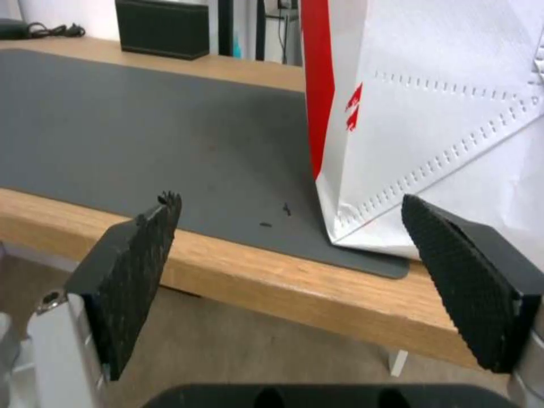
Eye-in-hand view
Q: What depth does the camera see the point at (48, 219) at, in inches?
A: ~10.2 inches
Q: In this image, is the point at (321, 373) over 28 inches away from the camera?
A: yes
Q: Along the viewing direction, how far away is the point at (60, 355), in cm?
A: ~6.5 centimetres
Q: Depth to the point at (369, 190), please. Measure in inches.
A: ~9.0 inches
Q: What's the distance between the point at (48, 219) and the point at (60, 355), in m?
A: ~0.255 metres
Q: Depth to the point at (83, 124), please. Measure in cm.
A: ~38.8 centimetres
